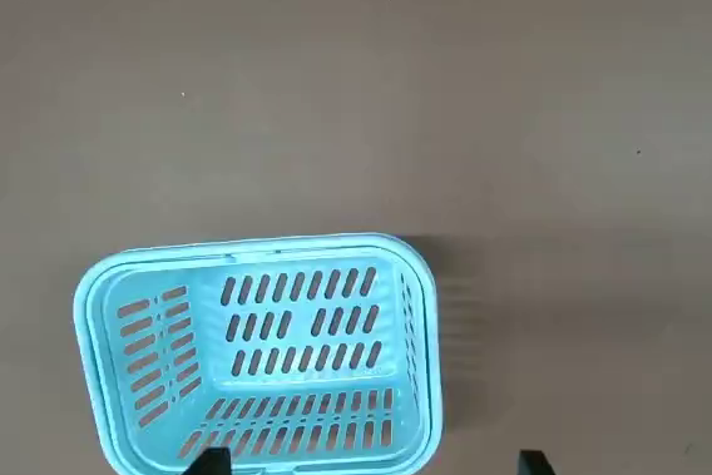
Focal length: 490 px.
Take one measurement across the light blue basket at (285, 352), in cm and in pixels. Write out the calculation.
Physical span ≈ 32.2 cm
Opposite edges: (86, 375), (438, 354)
Span in pixels = sqrt((438 - 86)^2 + (375 - 354)^2) = 353 px
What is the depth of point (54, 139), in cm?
57.2
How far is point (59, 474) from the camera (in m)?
0.661
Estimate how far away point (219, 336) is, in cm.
61.8
